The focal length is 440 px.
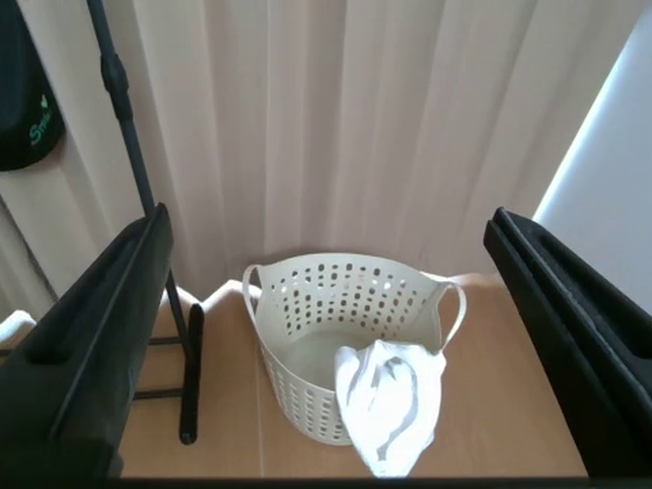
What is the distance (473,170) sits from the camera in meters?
1.182

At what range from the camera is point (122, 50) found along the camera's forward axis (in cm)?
82.7

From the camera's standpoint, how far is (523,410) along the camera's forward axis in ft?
3.932

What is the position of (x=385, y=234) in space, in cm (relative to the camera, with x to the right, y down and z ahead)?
(16.7, -2.9, 128.7)

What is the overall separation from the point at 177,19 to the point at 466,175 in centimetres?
79.3

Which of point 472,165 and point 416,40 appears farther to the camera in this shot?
point 472,165

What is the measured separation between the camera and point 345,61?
905 mm

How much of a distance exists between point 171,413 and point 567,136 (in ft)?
4.062

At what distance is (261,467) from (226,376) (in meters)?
0.263

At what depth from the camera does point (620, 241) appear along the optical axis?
1.067m

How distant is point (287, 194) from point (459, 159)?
0.451 meters

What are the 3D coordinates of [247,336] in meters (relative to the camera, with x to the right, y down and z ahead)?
(-0.235, 0.273, 1.291)

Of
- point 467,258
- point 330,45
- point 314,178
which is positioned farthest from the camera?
point 467,258

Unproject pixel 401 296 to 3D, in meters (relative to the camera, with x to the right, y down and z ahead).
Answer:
(0.186, 0.132, 1.122)

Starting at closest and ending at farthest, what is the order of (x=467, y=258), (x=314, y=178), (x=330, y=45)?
(x=330, y=45) → (x=314, y=178) → (x=467, y=258)

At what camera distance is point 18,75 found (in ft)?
2.464

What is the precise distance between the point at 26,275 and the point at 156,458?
23.81 inches

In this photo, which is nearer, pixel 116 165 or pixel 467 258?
pixel 116 165

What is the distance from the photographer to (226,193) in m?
1.109

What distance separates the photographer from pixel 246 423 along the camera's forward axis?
43.23 inches

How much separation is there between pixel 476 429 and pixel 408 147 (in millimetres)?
740

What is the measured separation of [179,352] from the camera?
122.6 centimetres

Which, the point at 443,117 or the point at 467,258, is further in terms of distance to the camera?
the point at 467,258
